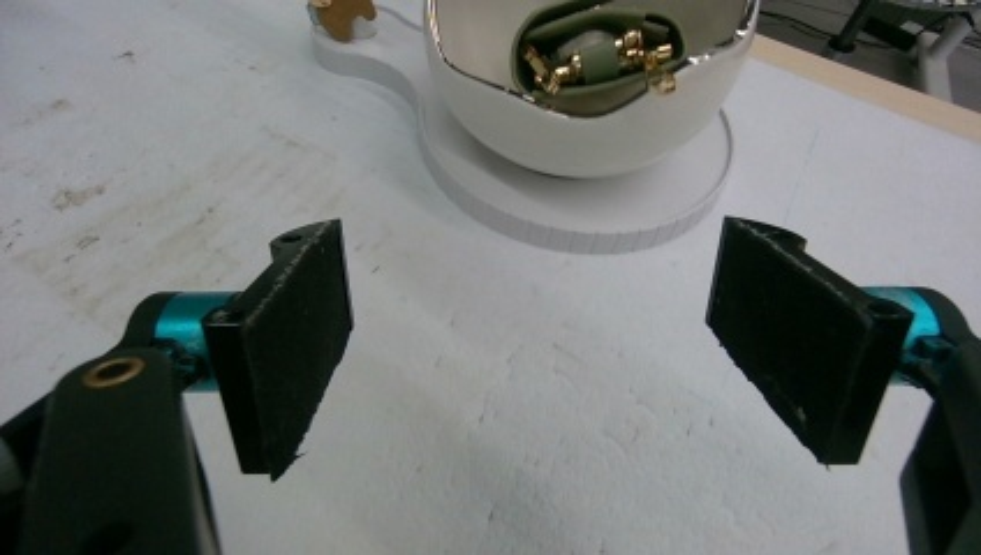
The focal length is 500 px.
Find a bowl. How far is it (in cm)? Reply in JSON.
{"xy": [600, 135], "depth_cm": 18.4}
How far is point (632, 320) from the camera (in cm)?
21.2
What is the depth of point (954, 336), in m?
0.075
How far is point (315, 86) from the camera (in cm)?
28.9
